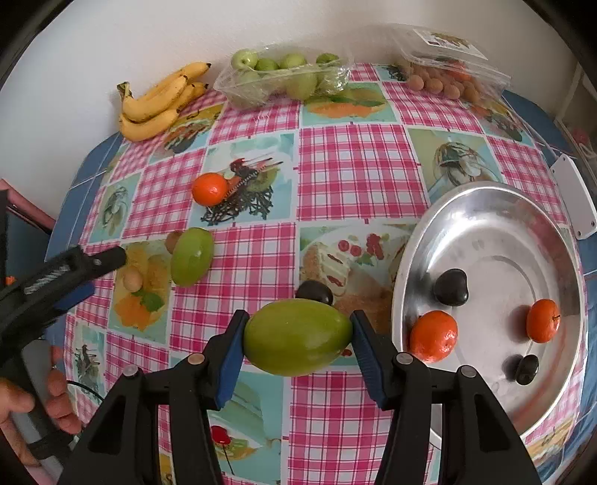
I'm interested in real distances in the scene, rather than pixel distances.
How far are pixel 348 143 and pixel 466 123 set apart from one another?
177 mm

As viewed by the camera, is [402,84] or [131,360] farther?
[402,84]

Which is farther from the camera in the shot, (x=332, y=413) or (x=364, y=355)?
(x=332, y=413)

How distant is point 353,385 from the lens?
0.149 metres

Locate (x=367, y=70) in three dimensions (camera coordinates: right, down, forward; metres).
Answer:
(0.116, -0.308, 0.272)

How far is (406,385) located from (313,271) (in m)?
0.130

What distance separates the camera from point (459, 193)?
0.145m

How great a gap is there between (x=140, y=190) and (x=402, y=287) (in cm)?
34.9

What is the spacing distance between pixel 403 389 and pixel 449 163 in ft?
0.759

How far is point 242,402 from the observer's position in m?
0.158

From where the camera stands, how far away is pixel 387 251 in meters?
0.177

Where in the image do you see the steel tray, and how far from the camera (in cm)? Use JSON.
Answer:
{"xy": [485, 208], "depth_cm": 15.5}

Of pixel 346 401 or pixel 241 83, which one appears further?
pixel 241 83

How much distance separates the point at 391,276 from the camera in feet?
0.559

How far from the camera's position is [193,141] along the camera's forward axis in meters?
0.276

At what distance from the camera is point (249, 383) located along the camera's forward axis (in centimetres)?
16.3

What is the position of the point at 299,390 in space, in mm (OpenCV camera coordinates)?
(1, 104, 155)

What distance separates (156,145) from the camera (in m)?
0.303

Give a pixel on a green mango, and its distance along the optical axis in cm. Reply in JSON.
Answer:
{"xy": [297, 336], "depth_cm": 9.5}
